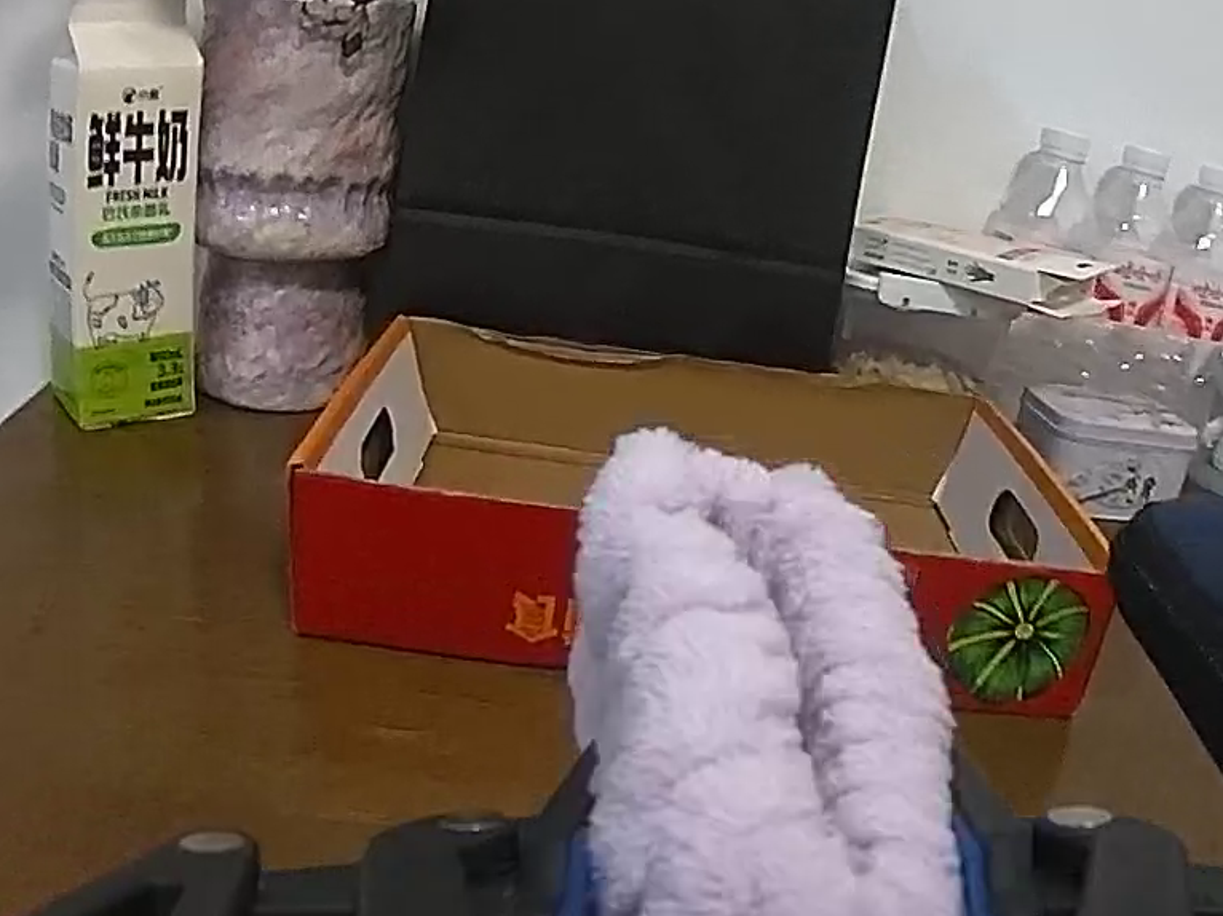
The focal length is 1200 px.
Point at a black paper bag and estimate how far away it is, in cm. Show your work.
Position in the image: (647, 77)
Edge pixels: (413, 81), (864, 162)
Apparent span = sqrt((864 - 413)^2 + (162 - 81)^2) = 458 px
True span ≈ 25.2 cm
Depth = focal length * true span / apparent span = 1200 * 25.2 / 458 = 66.0 cm
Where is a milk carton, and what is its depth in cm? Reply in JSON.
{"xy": [125, 106], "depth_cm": 53.1}
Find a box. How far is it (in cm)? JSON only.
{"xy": [452, 581], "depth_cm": 43.6}
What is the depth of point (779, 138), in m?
0.64
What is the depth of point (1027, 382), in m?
0.78
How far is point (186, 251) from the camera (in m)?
0.59
